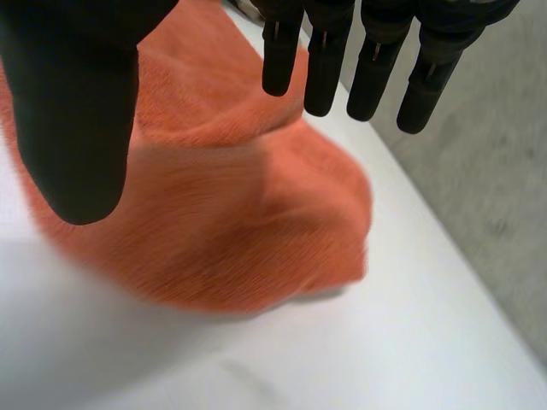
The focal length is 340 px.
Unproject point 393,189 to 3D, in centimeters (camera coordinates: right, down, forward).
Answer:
(19.4, -2.1, 53.2)

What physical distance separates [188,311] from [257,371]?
0.050 meters

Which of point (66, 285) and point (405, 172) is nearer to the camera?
point (66, 285)

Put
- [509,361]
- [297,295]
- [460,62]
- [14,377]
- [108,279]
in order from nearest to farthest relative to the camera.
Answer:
[14,377], [108,279], [297,295], [509,361], [460,62]

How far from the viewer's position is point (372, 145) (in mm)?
596

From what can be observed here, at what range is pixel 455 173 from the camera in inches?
22.80

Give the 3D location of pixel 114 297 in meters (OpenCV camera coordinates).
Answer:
(-0.073, 0.044, 0.156)

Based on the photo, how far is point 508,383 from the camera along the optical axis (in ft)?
1.275

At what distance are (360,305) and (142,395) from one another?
0.625 ft

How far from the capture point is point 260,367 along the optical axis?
182 mm

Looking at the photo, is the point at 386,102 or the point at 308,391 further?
the point at 386,102

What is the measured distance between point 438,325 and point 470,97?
1.327 ft

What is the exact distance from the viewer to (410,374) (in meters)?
0.268

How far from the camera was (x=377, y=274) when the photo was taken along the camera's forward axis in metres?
0.334

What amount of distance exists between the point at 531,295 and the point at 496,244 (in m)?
0.087

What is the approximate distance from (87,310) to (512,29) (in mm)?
675

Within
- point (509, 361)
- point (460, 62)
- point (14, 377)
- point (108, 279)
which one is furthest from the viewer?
point (460, 62)

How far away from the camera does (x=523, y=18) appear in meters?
0.516

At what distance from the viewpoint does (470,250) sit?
1.849ft

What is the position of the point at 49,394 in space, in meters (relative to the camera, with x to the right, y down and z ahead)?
(-0.080, 0.069, 0.120)

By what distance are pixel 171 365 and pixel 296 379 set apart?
7.7 centimetres

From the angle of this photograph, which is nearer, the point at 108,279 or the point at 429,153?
the point at 108,279

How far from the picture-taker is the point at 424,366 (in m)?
0.288
